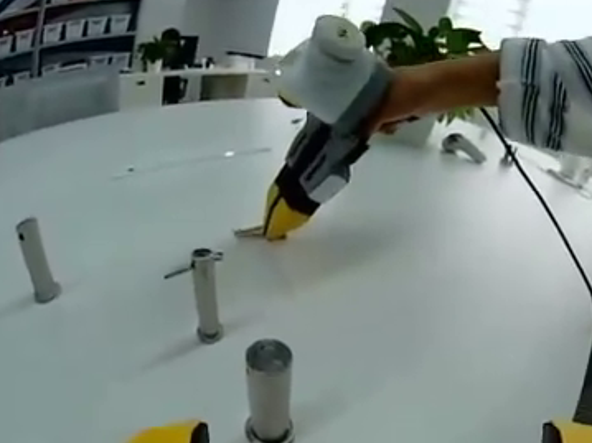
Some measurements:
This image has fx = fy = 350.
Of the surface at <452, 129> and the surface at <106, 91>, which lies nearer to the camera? the surface at <106, 91>
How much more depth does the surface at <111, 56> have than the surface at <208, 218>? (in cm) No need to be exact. 352 cm, approximately.
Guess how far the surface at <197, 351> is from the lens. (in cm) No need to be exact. Roughly 21 cm from the viewpoint.
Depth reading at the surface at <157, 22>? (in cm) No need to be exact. Its depth is about 406 cm.
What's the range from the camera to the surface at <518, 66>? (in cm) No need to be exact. About 20 cm.
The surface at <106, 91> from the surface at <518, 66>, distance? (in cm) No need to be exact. They're about 107 cm apart.
